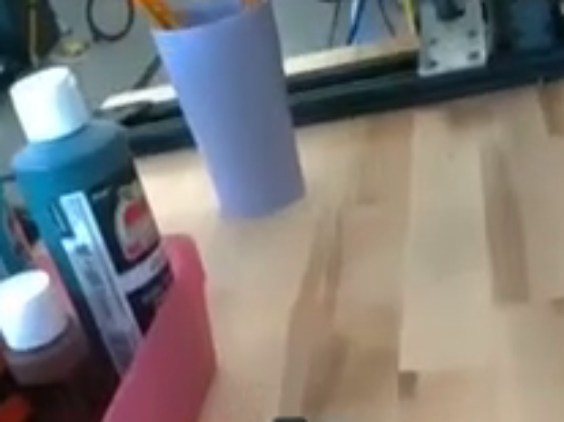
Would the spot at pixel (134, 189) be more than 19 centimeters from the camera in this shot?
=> yes
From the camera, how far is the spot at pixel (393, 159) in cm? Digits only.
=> 61.1
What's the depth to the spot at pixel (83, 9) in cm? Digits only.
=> 504.5
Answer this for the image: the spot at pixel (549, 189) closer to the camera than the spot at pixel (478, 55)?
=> yes
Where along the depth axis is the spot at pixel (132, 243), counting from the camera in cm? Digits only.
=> 38.3
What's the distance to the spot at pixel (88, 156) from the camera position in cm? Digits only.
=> 36.6
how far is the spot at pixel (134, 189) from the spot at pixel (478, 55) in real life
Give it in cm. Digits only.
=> 36.9
